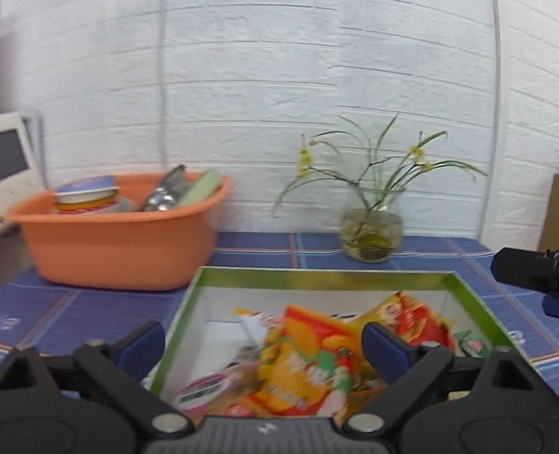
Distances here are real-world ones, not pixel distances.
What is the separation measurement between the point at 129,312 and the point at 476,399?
0.38 meters

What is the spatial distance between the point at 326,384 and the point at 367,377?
0.03 meters

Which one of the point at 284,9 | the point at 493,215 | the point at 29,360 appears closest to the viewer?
the point at 29,360

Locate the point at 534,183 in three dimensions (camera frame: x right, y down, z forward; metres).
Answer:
(0.586, -0.107, 0.600)

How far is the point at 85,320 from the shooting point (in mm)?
338

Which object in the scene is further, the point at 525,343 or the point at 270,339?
the point at 525,343

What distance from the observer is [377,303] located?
339 mm

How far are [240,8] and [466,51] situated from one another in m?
0.44

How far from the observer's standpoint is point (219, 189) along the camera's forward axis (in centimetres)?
44.9

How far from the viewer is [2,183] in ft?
1.48

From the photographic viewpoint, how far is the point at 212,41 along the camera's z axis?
1.705 ft

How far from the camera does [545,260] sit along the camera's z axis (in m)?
0.12

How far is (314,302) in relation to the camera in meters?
0.34

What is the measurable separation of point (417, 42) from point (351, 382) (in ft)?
1.94

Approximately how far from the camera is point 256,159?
59.3 centimetres

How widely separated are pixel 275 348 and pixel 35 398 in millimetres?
172

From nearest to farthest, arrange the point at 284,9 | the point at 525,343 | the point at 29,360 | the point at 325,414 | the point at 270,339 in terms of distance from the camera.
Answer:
the point at 29,360 → the point at 325,414 → the point at 270,339 → the point at 525,343 → the point at 284,9

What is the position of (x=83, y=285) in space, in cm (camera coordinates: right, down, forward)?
(-27.1, 7.9, 40.1)

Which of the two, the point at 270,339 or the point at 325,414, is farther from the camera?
the point at 270,339

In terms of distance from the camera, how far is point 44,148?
1.866 ft

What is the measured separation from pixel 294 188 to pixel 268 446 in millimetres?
571

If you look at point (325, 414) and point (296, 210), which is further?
point (296, 210)

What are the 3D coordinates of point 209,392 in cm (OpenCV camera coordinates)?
(-4.5, 10.6, 19.2)
